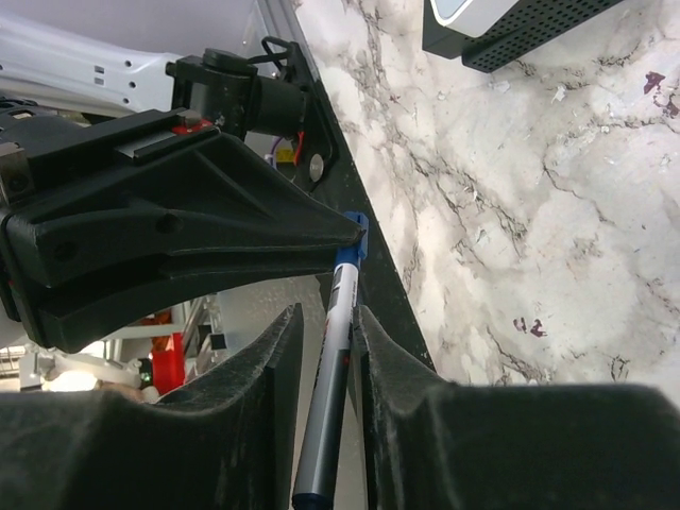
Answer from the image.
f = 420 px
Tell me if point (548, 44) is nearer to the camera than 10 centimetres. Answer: nope
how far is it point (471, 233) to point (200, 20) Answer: ~605 millimetres
